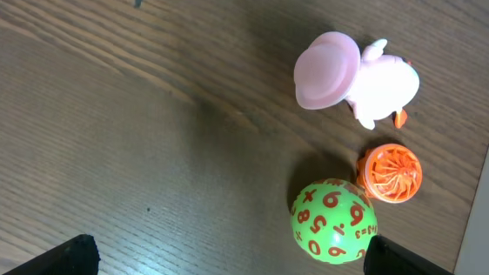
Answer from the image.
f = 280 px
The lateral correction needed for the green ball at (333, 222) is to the right.
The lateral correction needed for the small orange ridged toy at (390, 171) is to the right.
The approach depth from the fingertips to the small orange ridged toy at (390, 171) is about 14 centimeters.
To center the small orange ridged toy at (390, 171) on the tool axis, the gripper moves 14 centimeters right and 5 centimeters down.
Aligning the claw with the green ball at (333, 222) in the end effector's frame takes 8 centimeters right and 6 centimeters down.
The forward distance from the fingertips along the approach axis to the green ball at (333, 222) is 9 centimeters.
